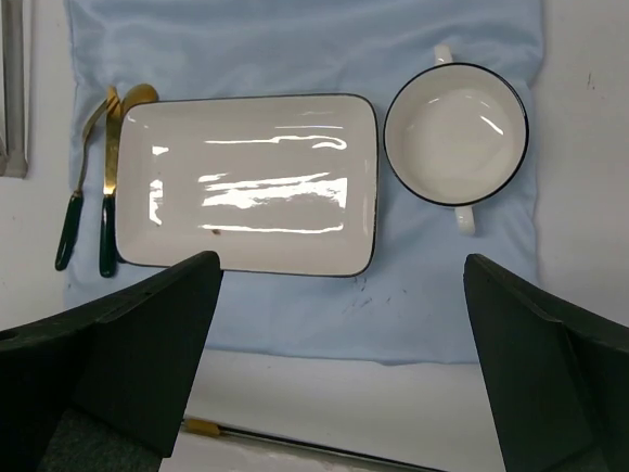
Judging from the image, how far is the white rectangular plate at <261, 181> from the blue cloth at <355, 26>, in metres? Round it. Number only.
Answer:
0.16
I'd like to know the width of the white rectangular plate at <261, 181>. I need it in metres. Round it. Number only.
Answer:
0.15
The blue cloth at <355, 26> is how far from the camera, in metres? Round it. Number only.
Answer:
0.38
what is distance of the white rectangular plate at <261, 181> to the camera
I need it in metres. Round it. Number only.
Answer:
0.39
